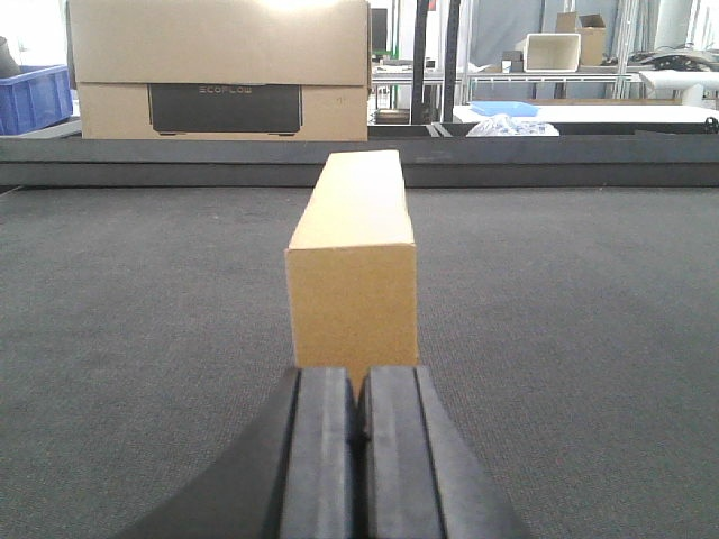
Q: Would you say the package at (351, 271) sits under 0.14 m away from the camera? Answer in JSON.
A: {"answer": false}
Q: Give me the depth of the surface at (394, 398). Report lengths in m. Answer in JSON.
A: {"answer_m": 0.098}
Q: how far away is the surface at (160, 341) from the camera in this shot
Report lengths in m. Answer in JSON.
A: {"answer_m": 0.451}
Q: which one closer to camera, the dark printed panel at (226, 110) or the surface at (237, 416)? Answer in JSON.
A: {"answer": "surface at (237, 416)"}
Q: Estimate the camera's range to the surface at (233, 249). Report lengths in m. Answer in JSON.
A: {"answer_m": 0.652}
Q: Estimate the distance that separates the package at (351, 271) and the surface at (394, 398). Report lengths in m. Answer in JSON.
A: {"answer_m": 0.132}
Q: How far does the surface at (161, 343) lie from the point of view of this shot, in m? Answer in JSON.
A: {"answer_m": 0.449}
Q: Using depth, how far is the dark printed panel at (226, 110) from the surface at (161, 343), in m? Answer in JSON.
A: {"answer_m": 0.565}
